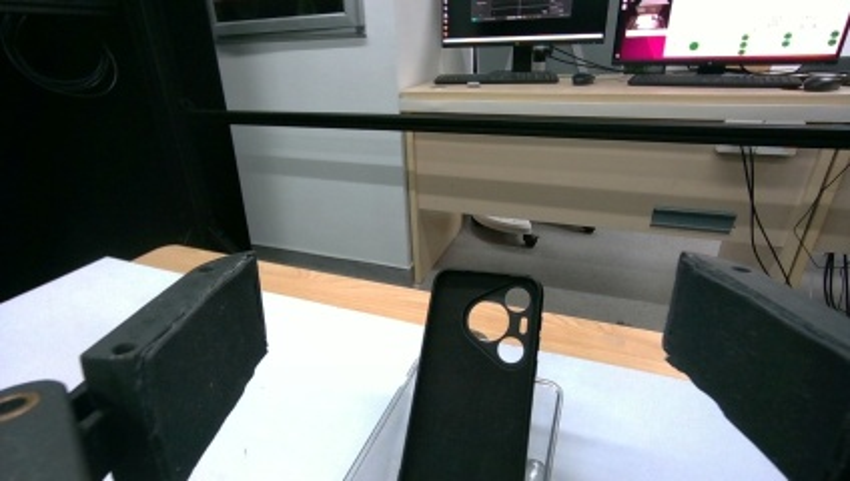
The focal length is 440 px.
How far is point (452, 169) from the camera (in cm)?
151.8
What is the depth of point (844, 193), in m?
1.115
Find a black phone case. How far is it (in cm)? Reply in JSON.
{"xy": [474, 395], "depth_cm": 28.7}
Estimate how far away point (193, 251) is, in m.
0.696
